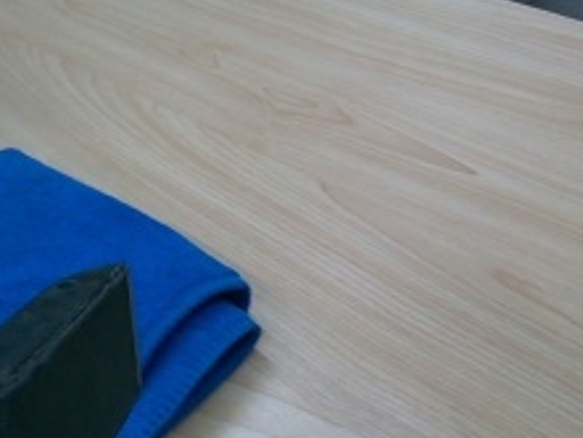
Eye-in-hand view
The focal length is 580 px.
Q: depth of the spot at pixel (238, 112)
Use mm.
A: Roughly 323 millimetres from the viewpoint.
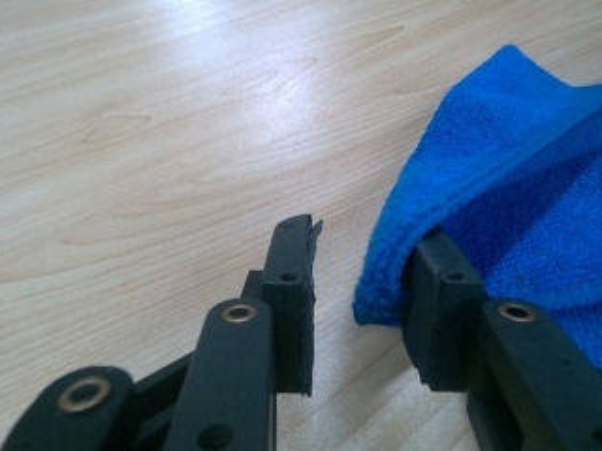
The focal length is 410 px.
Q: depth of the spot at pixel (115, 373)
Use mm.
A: Roughly 62 millimetres from the viewpoint.
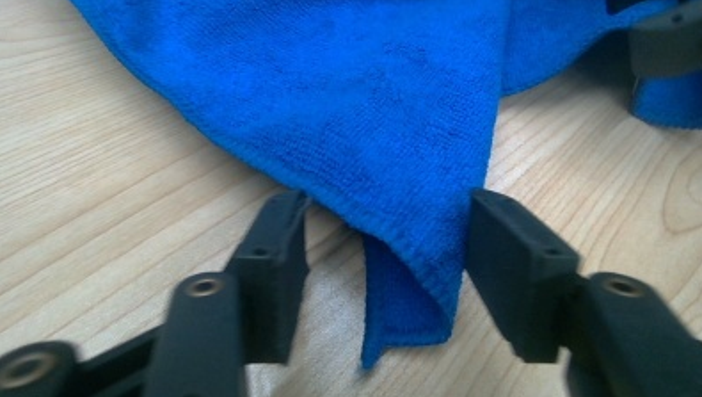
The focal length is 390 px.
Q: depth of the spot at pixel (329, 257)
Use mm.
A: Roughly 122 millimetres from the viewpoint.
